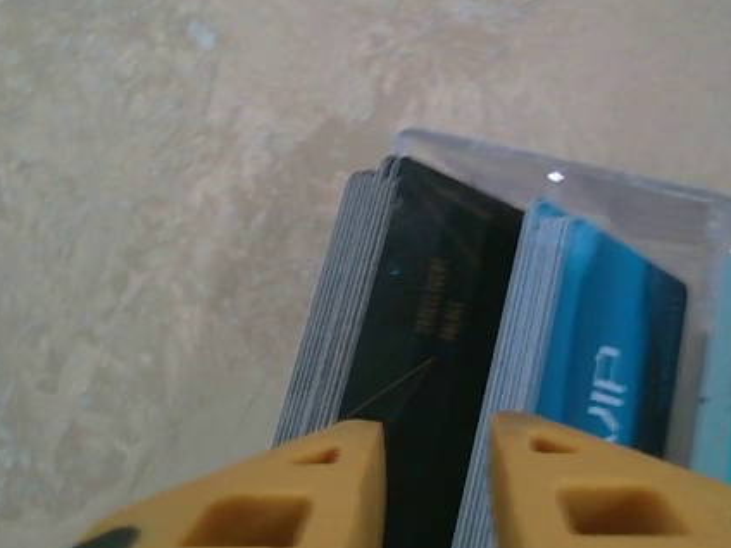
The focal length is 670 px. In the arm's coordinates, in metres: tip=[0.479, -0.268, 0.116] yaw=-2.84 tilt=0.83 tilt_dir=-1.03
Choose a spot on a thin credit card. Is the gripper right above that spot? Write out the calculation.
Thin credit card: at (418, 378)
Where the gripper would land: (479, 441)
Offset right in the picture ≈ -0.010 m
Offset up in the picture ≈ 0.012 m
Picture right, in the arm's axes = (cos(yaw), sin(yaw)) = (cos(-2.84), sin(-2.84)) = (-0.955, -0.297)
Picture up, in the arm's axes = (-sin(yaw), cos(yaw)) = (0.297, -0.955)
Move = offset right × picture right + offset up × picture up = -0.010 × (-0.955, -0.297) + 0.012 × (0.297, -0.955) = (0.013, -0.008) m
Target = tip + move = (0.479, -0.268) + (0.013, -0.008) = (0.492, -0.276) m
Length of the move = √(0.013² + (-0.008)²) = 0.015 m
Lined up (within 0.02 m)? 0.015 < 0.02, so yes
